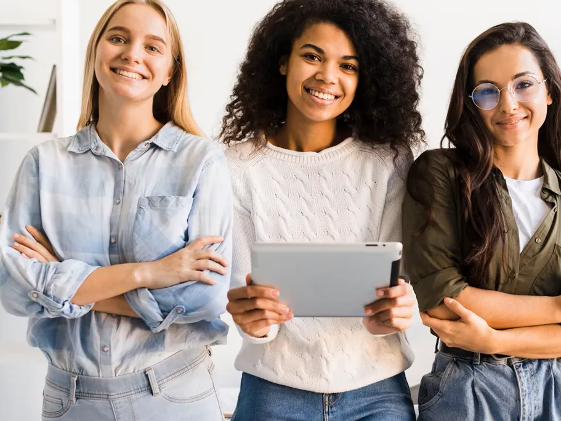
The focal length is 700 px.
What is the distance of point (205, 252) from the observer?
1.56 m

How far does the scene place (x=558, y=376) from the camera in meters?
1.66

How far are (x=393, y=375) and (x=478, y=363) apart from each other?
0.70ft

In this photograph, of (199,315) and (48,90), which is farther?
(48,90)

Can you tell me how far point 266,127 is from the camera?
75.3 inches

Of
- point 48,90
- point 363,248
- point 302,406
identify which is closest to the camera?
point 363,248

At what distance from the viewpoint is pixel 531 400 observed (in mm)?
1618

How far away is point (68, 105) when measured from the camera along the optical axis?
2.49 m

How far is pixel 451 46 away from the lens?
292cm

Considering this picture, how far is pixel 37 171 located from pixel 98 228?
8.3 inches

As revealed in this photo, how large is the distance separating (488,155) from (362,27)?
454 millimetres

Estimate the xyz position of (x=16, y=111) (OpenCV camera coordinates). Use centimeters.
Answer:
(-109, -41, 294)

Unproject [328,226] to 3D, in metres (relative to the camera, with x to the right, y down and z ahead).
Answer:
(0.12, 0.04, 1.77)

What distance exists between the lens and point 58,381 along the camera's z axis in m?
1.59

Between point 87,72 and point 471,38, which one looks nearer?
point 87,72

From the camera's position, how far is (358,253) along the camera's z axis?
1364mm

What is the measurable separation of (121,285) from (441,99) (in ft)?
6.04

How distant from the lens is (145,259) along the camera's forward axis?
1587mm

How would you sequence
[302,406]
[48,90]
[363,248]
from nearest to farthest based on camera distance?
[363,248], [302,406], [48,90]

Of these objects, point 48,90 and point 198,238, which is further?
point 48,90

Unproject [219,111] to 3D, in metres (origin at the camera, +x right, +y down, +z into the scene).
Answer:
(-0.25, -0.41, 2.92)

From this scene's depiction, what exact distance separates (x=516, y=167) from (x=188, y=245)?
34.1 inches

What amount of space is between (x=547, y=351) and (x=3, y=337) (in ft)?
7.59
